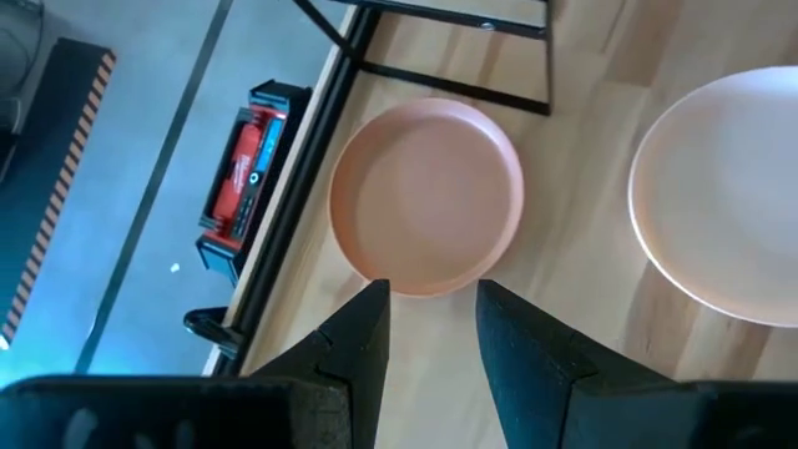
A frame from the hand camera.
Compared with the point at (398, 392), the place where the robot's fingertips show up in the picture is higher.
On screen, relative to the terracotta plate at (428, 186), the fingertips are lower.
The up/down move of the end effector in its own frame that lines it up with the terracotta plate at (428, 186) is 4 cm down.
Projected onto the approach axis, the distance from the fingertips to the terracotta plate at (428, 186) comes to 29 cm.
